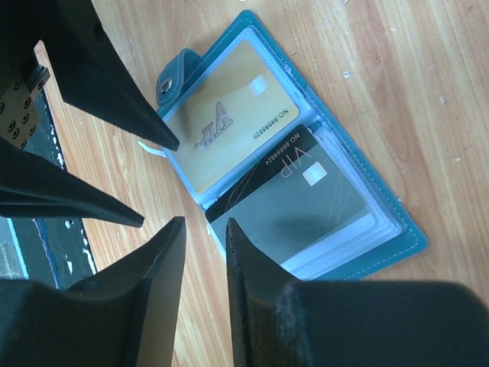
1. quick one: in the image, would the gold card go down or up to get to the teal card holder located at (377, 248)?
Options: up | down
down
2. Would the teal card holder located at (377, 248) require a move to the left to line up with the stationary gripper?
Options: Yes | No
Yes
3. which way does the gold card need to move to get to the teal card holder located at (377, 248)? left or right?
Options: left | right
right
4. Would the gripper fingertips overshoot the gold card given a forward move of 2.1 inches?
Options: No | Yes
No
